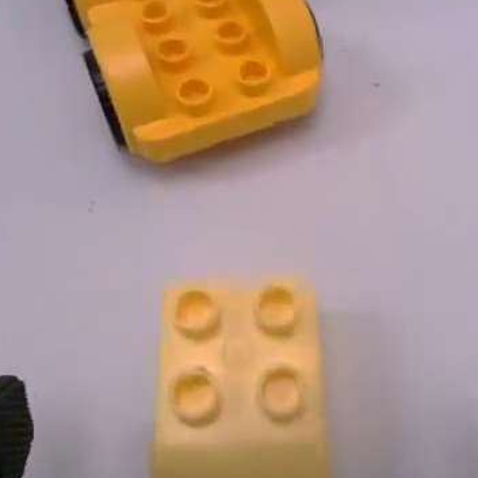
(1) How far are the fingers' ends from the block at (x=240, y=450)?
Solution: 0.008 m
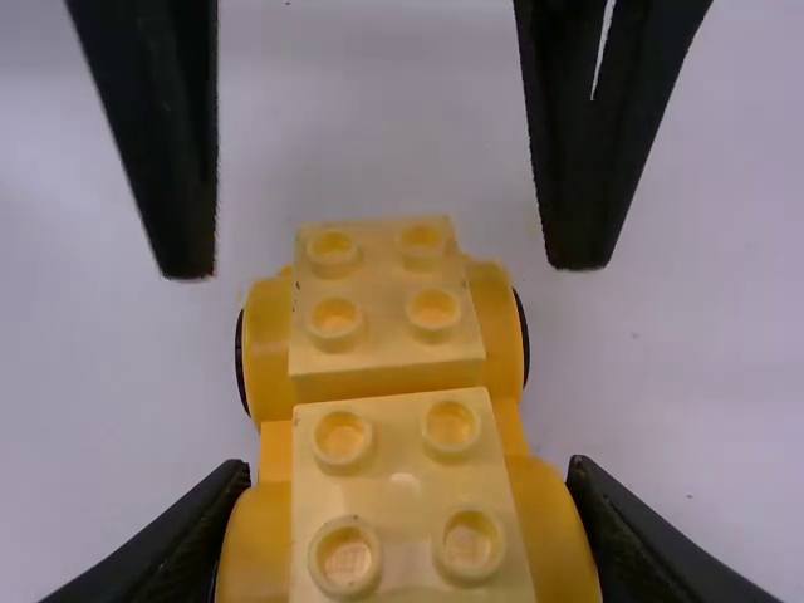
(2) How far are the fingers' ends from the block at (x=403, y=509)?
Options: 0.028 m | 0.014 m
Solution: 0.028 m
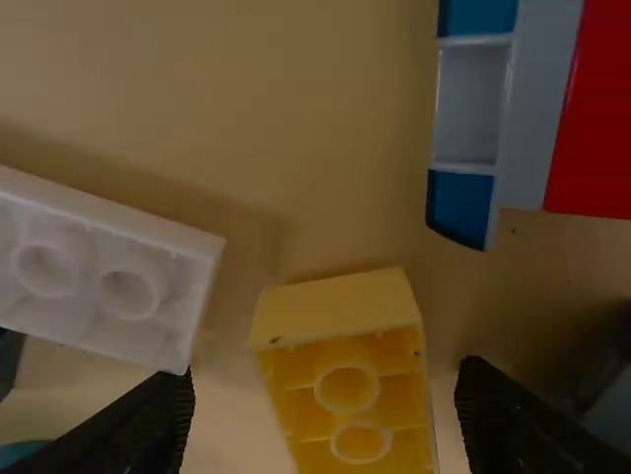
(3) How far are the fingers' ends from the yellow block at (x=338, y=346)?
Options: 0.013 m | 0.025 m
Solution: 0.025 m
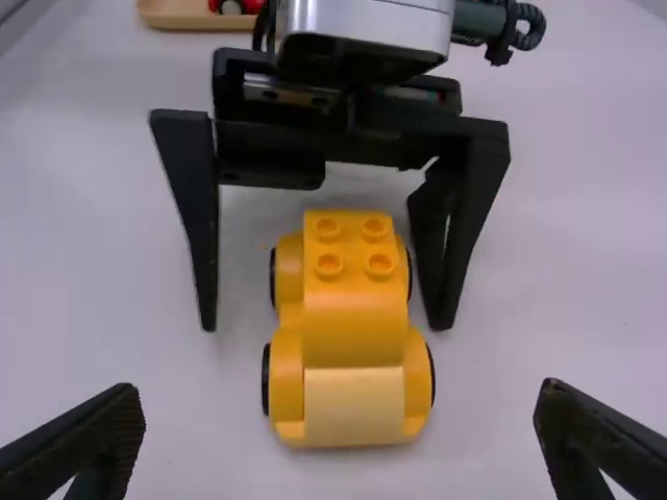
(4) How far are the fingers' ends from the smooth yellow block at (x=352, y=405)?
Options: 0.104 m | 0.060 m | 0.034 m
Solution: 0.034 m
